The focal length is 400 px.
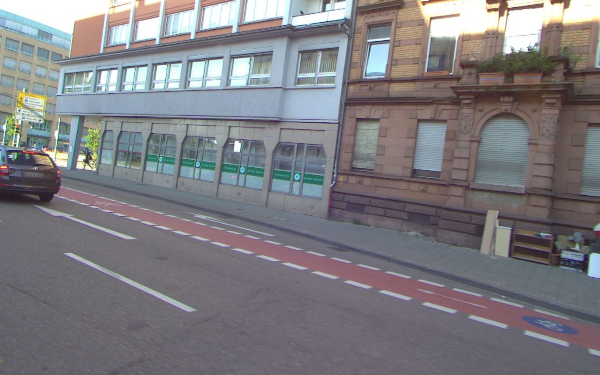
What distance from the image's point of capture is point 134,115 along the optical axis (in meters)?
25.0

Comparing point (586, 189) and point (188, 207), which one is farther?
point (188, 207)

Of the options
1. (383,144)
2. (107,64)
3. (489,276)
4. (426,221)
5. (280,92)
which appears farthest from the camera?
(107,64)

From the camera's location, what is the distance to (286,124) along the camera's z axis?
60.0ft

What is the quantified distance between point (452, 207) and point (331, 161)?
5669 millimetres

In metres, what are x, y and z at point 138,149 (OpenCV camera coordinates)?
(-10.30, -2.35, 25.31)

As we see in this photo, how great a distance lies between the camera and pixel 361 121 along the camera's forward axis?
646 inches

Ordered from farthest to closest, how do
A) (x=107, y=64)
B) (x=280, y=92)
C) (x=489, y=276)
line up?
(x=107, y=64), (x=280, y=92), (x=489, y=276)

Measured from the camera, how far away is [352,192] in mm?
16118

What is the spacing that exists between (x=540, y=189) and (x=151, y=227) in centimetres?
1086

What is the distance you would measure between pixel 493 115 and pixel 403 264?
5.92m

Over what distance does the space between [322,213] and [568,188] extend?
876 centimetres

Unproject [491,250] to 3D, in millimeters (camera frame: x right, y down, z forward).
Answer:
(5587, 1778, 11622)

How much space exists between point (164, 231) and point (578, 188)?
39.1 ft

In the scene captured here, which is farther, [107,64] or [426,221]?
[107,64]

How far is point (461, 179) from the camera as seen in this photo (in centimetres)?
1271

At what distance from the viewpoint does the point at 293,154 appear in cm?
1883

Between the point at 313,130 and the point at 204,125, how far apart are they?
286 inches

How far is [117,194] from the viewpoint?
18.6 metres

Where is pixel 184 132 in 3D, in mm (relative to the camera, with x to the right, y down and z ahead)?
(-6570, -3034, 22573)

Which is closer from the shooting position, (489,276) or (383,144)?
(489,276)

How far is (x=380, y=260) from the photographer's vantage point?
10.1m

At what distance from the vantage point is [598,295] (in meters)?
8.15
